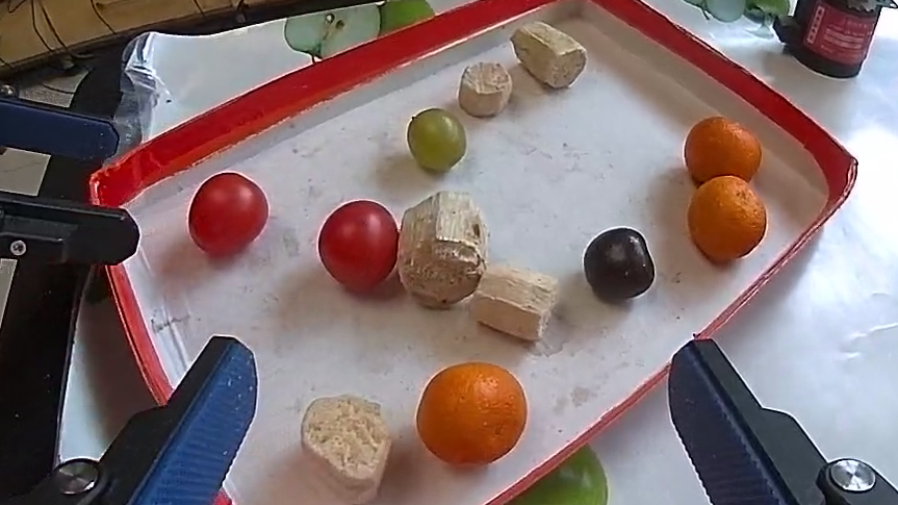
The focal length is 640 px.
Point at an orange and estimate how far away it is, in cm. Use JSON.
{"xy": [473, 409], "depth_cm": 18.2}
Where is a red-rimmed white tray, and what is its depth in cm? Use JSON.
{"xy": [584, 159], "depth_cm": 29.9}
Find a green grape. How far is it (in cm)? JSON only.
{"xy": [433, 131], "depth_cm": 28.1}
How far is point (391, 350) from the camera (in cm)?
23.0
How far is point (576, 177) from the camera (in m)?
0.29
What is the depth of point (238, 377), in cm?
10.9
